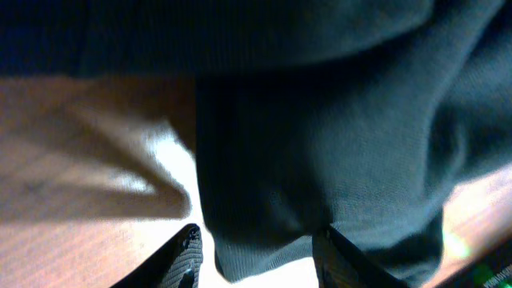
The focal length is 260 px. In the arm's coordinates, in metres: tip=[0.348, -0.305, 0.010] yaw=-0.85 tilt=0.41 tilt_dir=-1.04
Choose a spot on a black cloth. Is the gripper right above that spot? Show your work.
Black cloth: at (354, 88)
Spot straight below the gripper: (251, 228)
Offset right in the picture ≈ 0.039 m
Offset up in the picture ≈ 0.050 m
Picture right, in the arm's axes = (cos(yaw), sin(yaw)) = (cos(-0.85), sin(-0.85)) = (0.660, -0.751)
Picture up, in the arm's axes = (-sin(yaw), cos(yaw)) = (0.751, 0.660)
Move = offset right × picture right + offset up × picture up = 0.039 × (0.660, -0.751) + 0.050 × (0.751, 0.660) = (0.063, 0.004) m
Goal = tip + move = (0.348, -0.305) + (0.063, 0.004) = (0.411, -0.301) m
Length of the move = √(0.063² + 0.004²) = 0.063 m
Lined up (within 0.02 m)? 0.063 ≥ 0.02, so no
